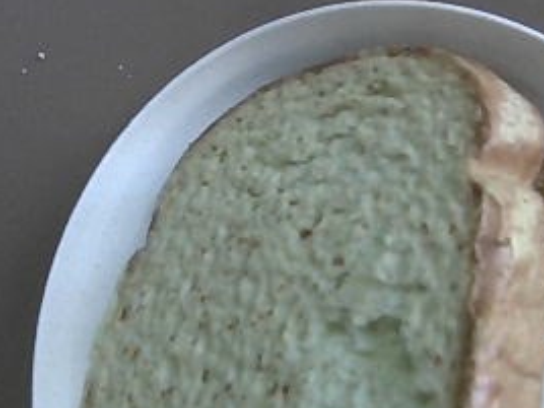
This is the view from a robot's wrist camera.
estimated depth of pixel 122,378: 19.9 centimeters
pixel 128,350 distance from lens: 20.1 centimeters
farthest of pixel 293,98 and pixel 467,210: pixel 293,98
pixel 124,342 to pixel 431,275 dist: 7.5 centimeters
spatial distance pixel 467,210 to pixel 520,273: 1.4 centimeters
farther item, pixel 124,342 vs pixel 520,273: pixel 124,342
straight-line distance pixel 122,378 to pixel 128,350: 0.6 centimeters
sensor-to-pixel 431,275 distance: 15.7 centimeters
